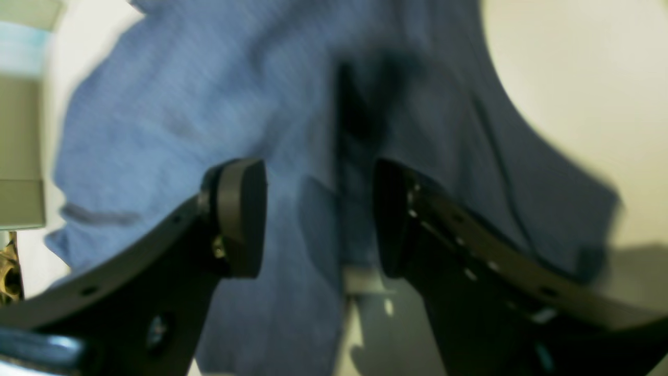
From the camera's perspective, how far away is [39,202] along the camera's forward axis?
1.889 feet

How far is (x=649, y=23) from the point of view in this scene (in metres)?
0.10

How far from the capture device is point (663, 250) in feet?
0.30

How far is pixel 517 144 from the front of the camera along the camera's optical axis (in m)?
0.11

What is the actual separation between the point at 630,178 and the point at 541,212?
0.100ft

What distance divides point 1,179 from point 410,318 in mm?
801

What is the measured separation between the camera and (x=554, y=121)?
0.11m

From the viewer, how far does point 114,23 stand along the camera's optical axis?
1.152 feet

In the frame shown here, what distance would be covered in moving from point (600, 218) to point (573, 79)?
5.2 centimetres

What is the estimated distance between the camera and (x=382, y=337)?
0.467 feet

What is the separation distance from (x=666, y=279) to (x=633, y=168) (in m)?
0.04

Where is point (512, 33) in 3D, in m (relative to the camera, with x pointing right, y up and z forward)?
(0.074, 0.064, 0.118)

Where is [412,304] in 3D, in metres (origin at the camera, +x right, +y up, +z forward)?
(0.037, -0.055, 0.135)

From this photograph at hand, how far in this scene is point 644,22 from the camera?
0.315 ft

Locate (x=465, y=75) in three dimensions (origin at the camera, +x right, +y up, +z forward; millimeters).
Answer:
(53, 45, 115)

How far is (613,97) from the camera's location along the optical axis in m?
0.10

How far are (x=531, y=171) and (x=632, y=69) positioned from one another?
0.05 metres
